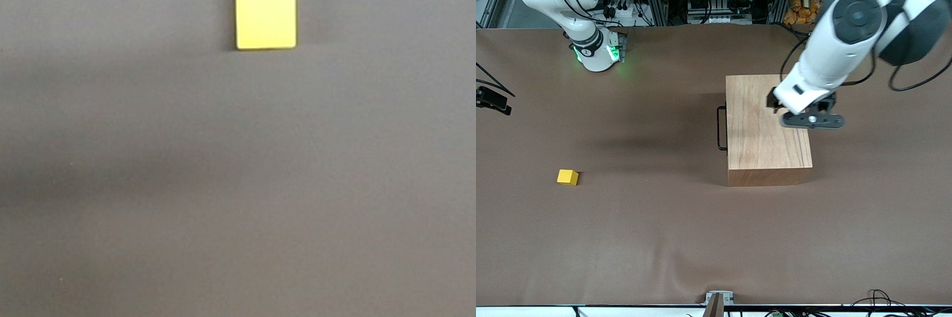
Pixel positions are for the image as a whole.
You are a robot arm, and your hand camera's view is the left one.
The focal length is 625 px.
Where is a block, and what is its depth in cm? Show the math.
Pixel: (266, 18)
Opposite edges: (236, 19), (297, 18)
Size in pixels = √((297 - 236)² + (19 - 18)²) = 61 px
Actual size ≈ 5.3 cm
Depth = focal length · actual size / size in pixels = 625 · 5.3 / 61 = 54.3 cm
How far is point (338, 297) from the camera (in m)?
0.647
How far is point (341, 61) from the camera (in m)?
0.586
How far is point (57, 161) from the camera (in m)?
0.616
